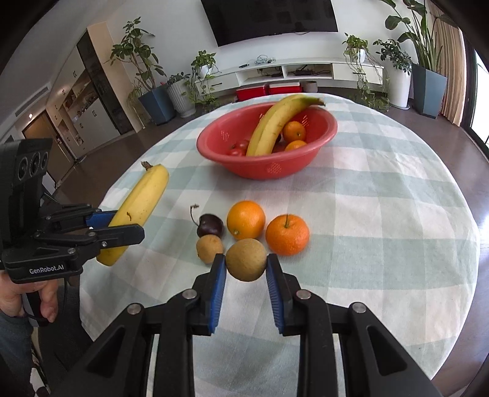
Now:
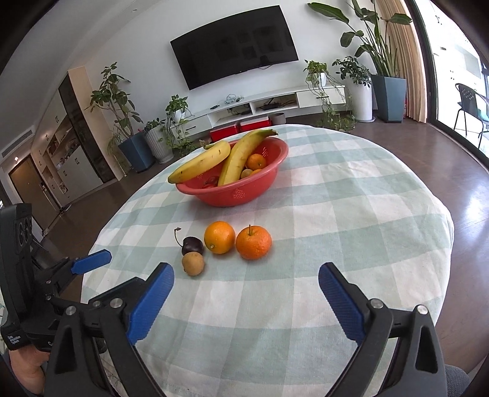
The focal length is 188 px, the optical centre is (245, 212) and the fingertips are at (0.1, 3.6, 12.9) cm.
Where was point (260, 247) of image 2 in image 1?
[296, 245]
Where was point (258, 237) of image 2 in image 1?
[296, 231]
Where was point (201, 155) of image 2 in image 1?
[229, 115]
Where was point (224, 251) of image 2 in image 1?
[249, 239]
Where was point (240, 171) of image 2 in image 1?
[276, 138]
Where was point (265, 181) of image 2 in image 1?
[307, 158]
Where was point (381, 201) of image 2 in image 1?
[428, 212]
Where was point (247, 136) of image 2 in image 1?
[288, 100]
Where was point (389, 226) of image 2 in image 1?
[433, 244]
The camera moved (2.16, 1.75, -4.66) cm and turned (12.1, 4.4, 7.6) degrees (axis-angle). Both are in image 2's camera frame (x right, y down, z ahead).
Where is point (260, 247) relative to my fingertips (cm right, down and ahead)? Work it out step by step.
Same point in image 1: (296, 245)
Lens distortion: small
With the camera's turn undone = (296, 245) rotated by (-12.1, -4.4, -7.6) degrees = (290, 280)
Disparity in y = 280 - 247 = 33 px
Pixels from centre = 280 - 212 = 68 px
Depth = (focal length * move down - pixels from centre * move ahead) / disparity = (188 * 1.75 - 68 * (-4.66)) / 33 = (329 - (-316.88)) / 33 = 645.88 / 33 = 19.6 cm
Right of the camera ~ 1.6 cm
Down from the camera ~ 3.8 cm
From the fingertips = (right, down, depth) - fingertips = (1.6, 3.8, 19.6) - (0.1, 3.6, 12.9) = (1.5, 0.2, 6.7) cm
Between the fingers? no
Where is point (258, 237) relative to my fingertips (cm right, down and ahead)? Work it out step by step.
Same point in image 1: (296, 231)
Lens distortion: small
With the camera's turn undone = (296, 231) rotated by (-12.1, -4.4, -7.6) degrees = (287, 265)
Disparity in x = 287 - 258 = 29 px
Pixels from centre = 287 - 245 = 42 px
Depth = (focal length * move right - pixels from centre * move ahead) / disparity = (188 * 2.16 - 42 * (-4.66)) / 29 = (406.08 - (-195.72)) / 29 = 601.8 / 29 = 20.8 cm
Right of the camera = (x - centre x) * depth / focal length = (258 - 245) * 20.8 / 188 = 1.4 cm
Down from the camera = (y - centre y) * depth / focal length = (237 - 212) * 20.8 / 188 = 2.8 cm
From the fingertips = (right, down, depth) - fingertips = (1.4, 2.8, 20.8) - (0.1, 3.6, 12.9) = (1.3, -0.8, 7.9) cm
Between the fingers? no
